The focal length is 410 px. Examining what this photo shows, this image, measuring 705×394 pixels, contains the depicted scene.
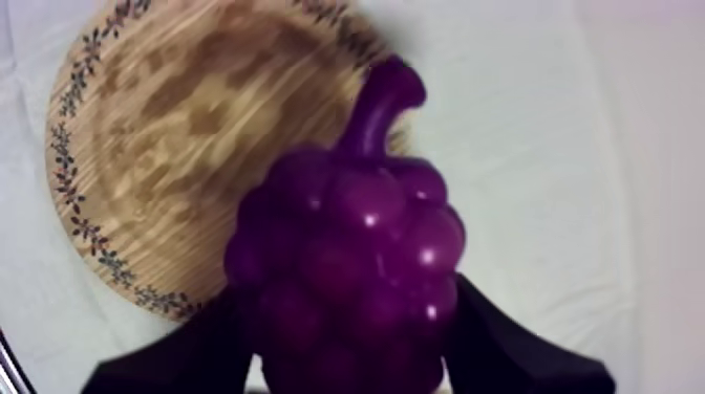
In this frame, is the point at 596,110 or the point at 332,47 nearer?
the point at 332,47

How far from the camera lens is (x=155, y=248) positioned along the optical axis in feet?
0.964

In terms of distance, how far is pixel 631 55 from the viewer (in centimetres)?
36.6

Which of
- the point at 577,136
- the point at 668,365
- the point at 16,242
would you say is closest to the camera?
the point at 16,242

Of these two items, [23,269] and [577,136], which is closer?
[23,269]

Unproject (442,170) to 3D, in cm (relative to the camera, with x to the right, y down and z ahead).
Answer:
(6.6, -2.4, 34.1)

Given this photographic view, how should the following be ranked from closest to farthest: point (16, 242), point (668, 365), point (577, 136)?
point (16, 242) → point (577, 136) → point (668, 365)

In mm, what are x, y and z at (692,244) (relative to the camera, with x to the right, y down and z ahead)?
(455, 64, 426)

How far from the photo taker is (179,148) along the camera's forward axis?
295 millimetres

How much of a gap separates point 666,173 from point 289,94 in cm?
43.6

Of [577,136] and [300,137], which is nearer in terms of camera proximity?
[300,137]

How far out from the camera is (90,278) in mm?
284

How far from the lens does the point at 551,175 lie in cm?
36.6

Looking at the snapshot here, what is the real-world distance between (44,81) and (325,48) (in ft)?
0.807

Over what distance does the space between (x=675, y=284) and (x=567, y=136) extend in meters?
0.295

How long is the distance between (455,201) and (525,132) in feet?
0.312

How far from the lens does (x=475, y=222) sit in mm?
354

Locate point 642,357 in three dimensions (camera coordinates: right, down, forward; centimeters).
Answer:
(38.9, 22.3, 44.0)

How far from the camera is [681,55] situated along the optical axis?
388mm

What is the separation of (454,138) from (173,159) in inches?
9.13

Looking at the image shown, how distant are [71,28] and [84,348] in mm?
281

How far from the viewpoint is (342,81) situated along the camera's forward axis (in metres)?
0.311

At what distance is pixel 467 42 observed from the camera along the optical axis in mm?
332
